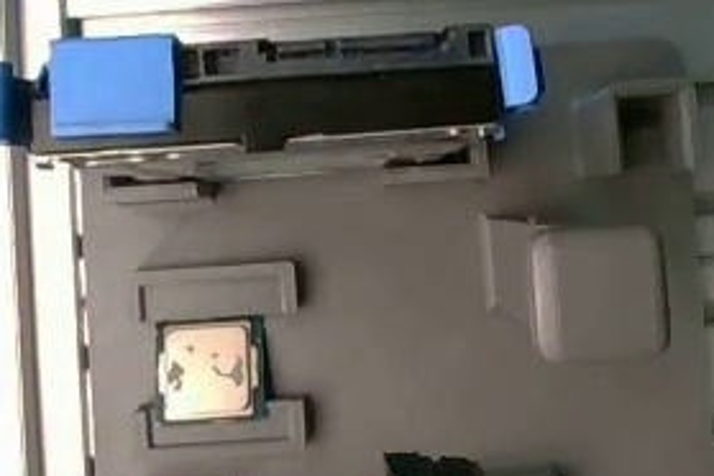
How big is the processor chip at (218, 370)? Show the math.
Actual size ~ 3.5 cm
Opposite edges: (156, 374), (258, 368)
Apparent size = sqrt((258 - 156)**2 + (374 - 368)**2) = 102 px
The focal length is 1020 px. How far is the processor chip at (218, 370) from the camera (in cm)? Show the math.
Depth = focal length * actual size / apparent size = 1020 * 3.5 / 102 = 35.0 cm
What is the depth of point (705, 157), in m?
0.369
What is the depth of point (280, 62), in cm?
21.4
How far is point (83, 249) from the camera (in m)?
0.358
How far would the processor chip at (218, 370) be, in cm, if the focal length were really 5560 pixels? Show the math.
Depth = focal length * actual size / apparent size = 5560 * 3.5 / 102 = 190.8 cm
